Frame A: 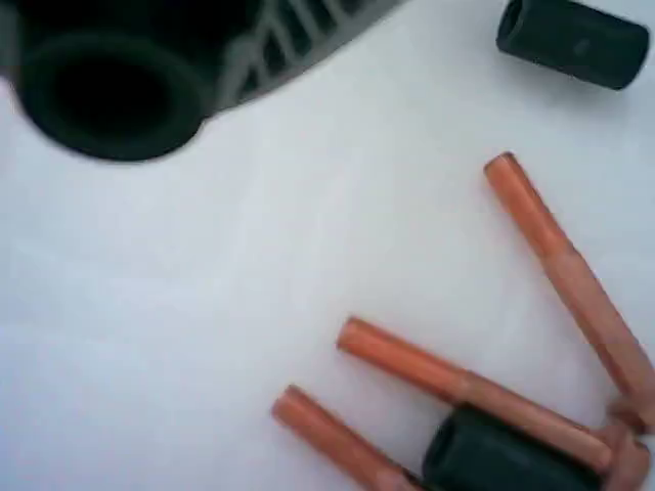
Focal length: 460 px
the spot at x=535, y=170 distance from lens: 23.6 cm
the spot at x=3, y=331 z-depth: 25.9 cm
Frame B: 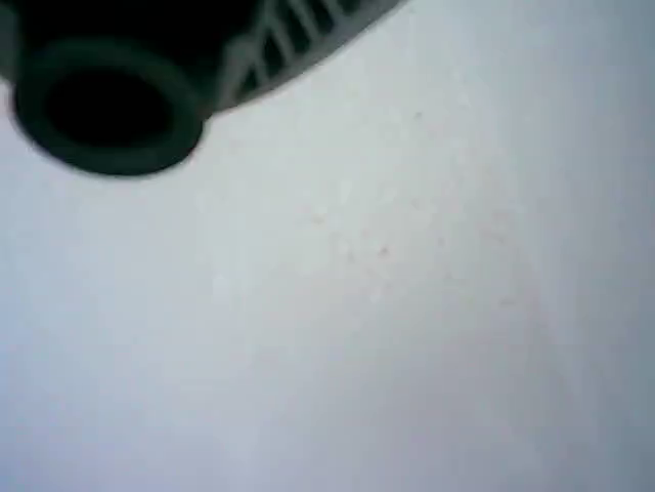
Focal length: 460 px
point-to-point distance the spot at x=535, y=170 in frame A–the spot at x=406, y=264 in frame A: 8.1 cm
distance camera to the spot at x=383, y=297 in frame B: 28.5 cm
